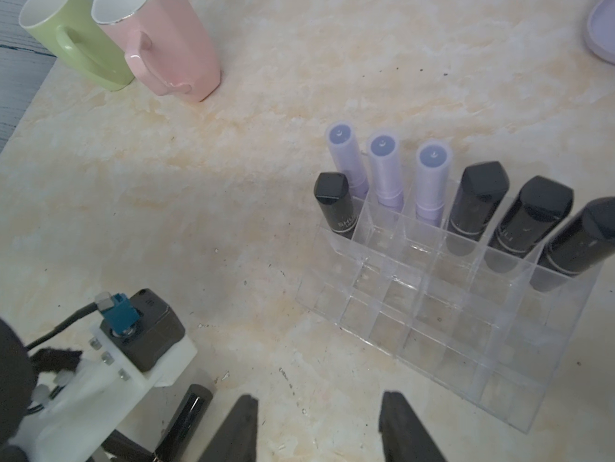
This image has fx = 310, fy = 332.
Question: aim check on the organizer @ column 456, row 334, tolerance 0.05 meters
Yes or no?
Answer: No.

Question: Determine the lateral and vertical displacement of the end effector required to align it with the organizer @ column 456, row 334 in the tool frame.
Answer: Right 92 millimeters, down 70 millimeters.

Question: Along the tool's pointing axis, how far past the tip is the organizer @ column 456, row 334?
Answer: 95 millimeters.

